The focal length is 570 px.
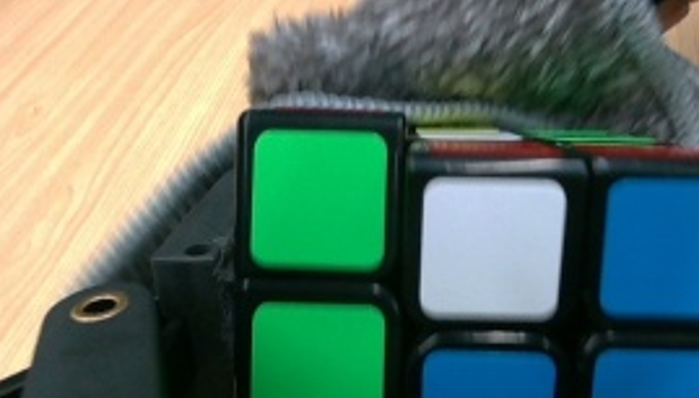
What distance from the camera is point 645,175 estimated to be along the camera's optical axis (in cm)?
6.1

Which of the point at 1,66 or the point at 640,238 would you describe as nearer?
the point at 640,238

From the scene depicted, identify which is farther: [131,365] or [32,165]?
[32,165]

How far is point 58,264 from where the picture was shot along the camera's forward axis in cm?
28.7

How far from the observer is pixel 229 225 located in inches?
3.26

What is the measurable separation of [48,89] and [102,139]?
0.259ft

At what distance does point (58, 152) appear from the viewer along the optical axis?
13.56 inches

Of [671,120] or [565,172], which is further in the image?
[671,120]

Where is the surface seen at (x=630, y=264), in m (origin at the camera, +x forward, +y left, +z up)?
(0.062, -0.033, -0.008)

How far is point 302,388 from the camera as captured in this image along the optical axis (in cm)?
7.1

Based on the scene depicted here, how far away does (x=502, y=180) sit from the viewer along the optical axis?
63 mm

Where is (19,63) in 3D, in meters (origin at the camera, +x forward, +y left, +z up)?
(0.422, 0.227, 0.094)

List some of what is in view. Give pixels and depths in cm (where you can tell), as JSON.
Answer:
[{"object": "fuzzy grey cloth", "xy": [528, 22]}, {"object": "colour puzzle cube", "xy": [492, 326], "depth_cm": 6.7}]

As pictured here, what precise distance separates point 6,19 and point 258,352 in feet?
1.635

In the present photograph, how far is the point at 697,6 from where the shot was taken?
1.039 feet

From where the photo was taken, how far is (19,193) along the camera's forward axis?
0.327 meters

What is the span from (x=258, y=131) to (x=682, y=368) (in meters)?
0.058

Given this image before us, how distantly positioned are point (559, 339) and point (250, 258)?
0.039m
